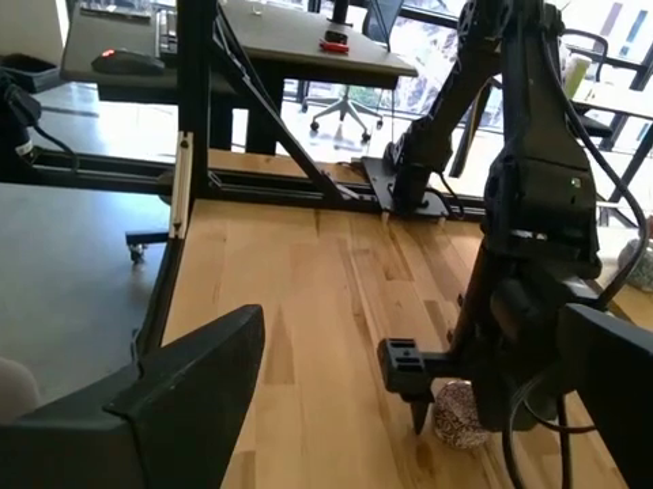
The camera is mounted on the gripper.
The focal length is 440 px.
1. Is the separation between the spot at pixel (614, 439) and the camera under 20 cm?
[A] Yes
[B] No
A
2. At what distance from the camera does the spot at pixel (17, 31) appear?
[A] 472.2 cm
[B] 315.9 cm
B
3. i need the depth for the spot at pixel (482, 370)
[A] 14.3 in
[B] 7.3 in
A
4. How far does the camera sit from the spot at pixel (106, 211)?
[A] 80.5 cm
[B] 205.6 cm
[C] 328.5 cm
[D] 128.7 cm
B
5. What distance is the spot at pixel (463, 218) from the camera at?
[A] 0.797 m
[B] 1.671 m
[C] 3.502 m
A
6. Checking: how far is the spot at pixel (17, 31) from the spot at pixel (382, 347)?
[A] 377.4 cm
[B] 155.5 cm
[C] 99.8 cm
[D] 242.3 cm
A
